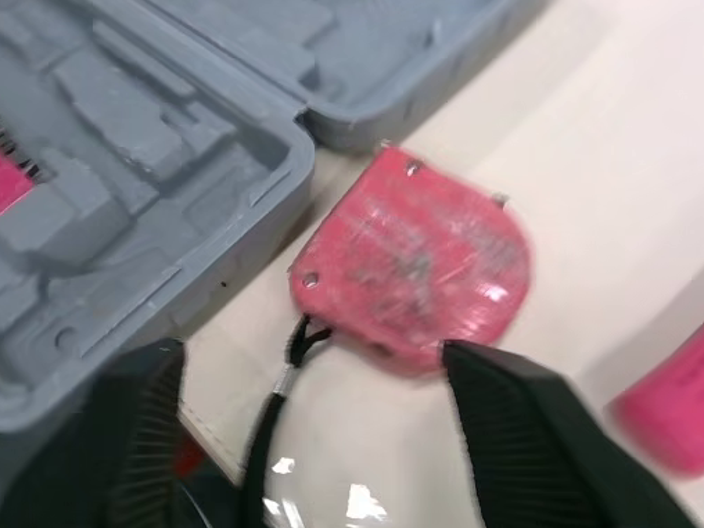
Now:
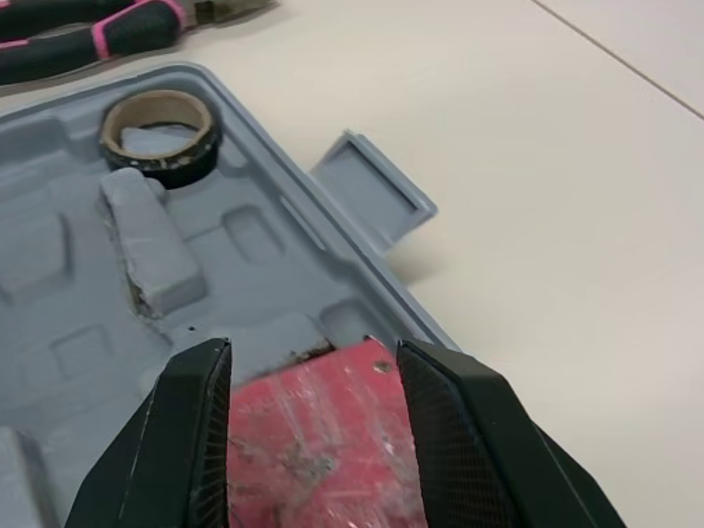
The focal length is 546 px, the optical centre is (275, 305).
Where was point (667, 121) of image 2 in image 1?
out of view
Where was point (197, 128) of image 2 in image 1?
out of view
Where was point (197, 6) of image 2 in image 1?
out of view
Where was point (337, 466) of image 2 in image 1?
moved
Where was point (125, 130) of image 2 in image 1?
out of view
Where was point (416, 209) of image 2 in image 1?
out of view
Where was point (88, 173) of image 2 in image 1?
out of view
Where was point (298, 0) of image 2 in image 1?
out of view
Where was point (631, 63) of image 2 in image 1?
out of view
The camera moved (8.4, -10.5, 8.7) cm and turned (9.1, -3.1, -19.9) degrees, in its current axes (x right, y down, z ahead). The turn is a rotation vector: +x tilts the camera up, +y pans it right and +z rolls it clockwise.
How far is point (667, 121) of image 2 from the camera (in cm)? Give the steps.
In image 1: out of view, so can't triangulate
Depth by eye ≈ 21.3 cm
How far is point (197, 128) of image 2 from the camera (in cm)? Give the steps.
In image 1: out of view, so can't triangulate
Depth by eye ≈ 19.7 cm
